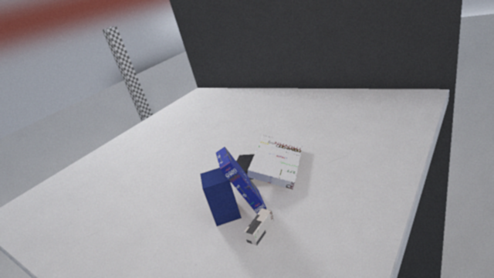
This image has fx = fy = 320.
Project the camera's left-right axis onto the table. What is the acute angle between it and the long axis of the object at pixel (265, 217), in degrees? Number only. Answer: 57
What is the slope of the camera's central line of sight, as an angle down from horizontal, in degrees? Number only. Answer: 27
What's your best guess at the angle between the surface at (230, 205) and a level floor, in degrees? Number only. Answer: 90
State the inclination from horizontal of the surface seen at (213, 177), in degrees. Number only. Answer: 0
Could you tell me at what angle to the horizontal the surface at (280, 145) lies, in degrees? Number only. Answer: 21
